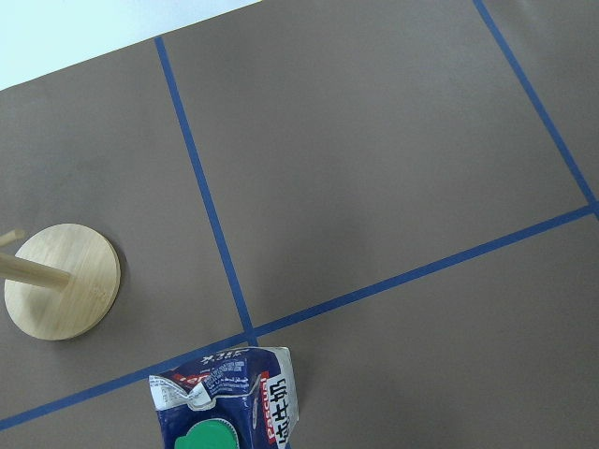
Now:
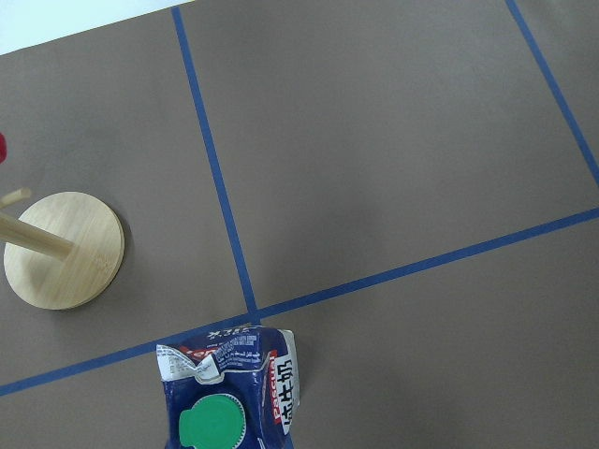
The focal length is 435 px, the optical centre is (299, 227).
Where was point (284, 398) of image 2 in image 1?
[278, 417]
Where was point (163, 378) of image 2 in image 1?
[157, 407]
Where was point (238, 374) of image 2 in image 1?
[228, 399]
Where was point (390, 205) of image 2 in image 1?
[377, 218]
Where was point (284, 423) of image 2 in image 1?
[278, 442]
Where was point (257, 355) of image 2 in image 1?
[246, 380]
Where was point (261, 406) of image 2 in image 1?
[252, 428]
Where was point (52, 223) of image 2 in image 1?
[49, 255]
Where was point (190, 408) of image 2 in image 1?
[184, 435]
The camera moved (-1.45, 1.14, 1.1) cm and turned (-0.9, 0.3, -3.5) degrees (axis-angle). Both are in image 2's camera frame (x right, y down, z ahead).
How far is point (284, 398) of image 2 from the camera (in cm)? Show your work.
In image 1: (278, 417)
Lens distortion: small
With the camera's turn undone = (278, 417) rotated by (0.9, -0.3, 3.5) degrees = (265, 407)
Shift in x = 265 - 284 = -19 px
Pixels from centre = 265 - 299 = -34 px
Depth = (focal length · move right - pixels from centre · move ahead) / shift = (435 · (-1.45) - (-34) · 1.1) / (-19) = (-630.75 - (-37.4)) / (-19) = -593.35 / (-19) = 31.2 cm
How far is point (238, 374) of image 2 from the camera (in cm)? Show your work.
In image 1: (228, 399)
Lens distortion: small
With the camera's turn undone = (228, 399) rotated by (0.9, -0.3, 3.5) degrees = (216, 387)
Shift in x = 216 - 238 = -22 px
Pixels from centre = 216 - 299 = -83 px
Depth = (focal length · move right - pixels from centre · move ahead) / shift = (435 · (-1.45) - (-83) · 1.1) / (-22) = (-630.75 - (-91.3)) / (-22) = -539.45 / (-22) = 24.5 cm
